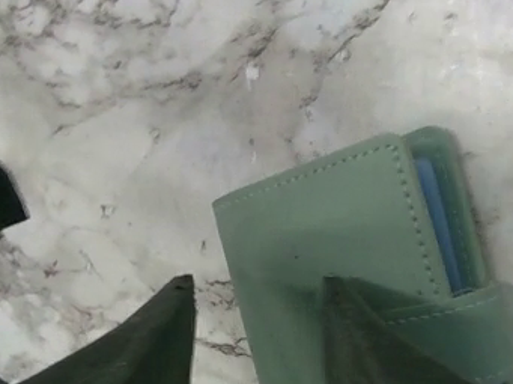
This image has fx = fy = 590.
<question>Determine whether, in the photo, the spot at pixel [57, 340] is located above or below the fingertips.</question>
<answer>below</answer>
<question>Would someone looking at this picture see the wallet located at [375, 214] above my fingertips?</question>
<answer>yes</answer>
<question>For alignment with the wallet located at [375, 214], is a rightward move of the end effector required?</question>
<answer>yes</answer>
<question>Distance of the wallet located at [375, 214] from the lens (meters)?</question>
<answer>0.143 m</answer>
